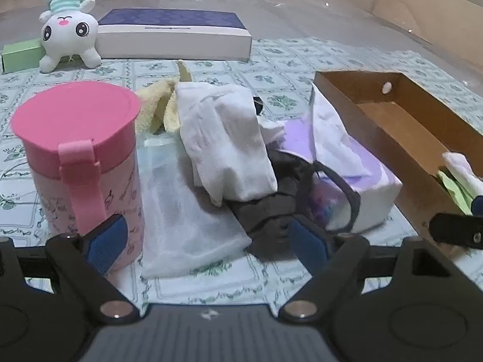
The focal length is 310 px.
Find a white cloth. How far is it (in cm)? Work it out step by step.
Pixel: (220, 133)
Edges: (207, 83), (240, 201)
Apparent size = √((240 - 207)² + (201 - 83)²) = 123 px
Real size ≈ 11.1 cm
Distance = focal length · real size / apparent size = 310 · 11.1 / 123 = 28.0 cm
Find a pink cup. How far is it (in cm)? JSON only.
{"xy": [75, 129], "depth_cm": 18.0}
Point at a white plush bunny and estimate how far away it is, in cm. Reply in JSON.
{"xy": [68, 30], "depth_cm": 53.0}
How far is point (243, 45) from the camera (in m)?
0.637
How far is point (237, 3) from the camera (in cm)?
122.4
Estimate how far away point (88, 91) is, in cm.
22.3
